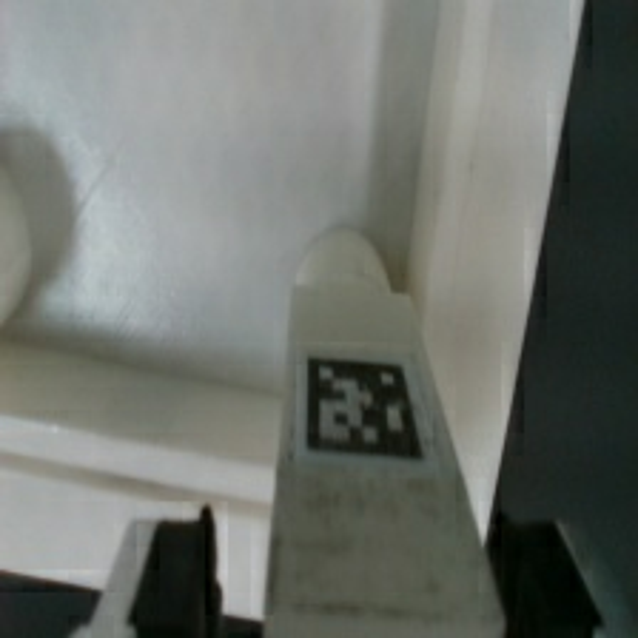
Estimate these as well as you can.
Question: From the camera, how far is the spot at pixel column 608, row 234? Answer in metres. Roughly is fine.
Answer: approx. 0.14 metres

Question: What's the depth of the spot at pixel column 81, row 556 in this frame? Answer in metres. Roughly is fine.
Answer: approx. 0.13 metres

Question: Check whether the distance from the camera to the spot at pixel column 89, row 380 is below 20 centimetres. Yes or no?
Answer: yes

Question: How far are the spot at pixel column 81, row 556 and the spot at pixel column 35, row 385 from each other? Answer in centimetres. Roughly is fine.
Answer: approx. 3 centimetres

